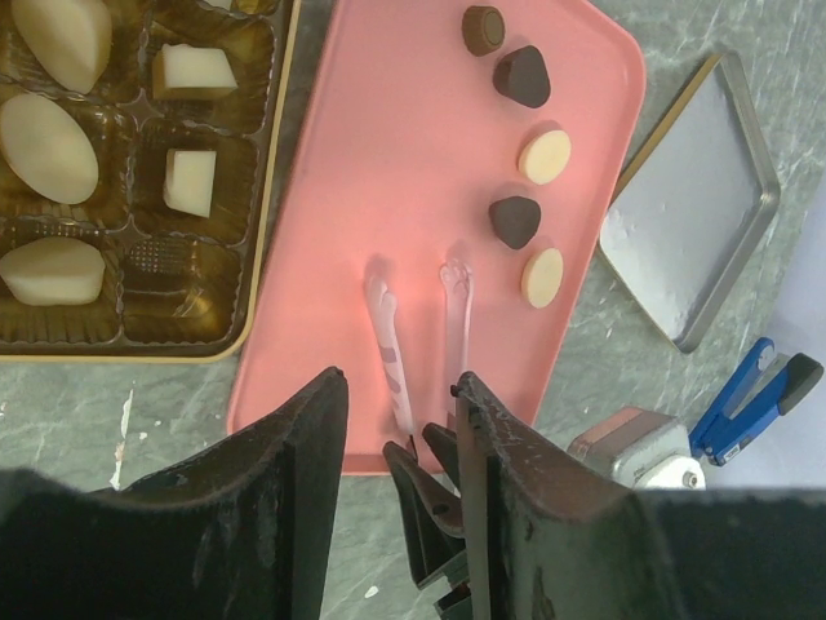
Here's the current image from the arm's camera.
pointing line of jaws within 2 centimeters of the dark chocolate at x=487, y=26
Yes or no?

No

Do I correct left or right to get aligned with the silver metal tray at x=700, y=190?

Right

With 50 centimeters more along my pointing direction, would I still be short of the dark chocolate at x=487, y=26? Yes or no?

No

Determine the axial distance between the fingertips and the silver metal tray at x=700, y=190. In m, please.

0.287 meters

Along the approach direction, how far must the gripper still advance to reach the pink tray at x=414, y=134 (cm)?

18.6 centimeters

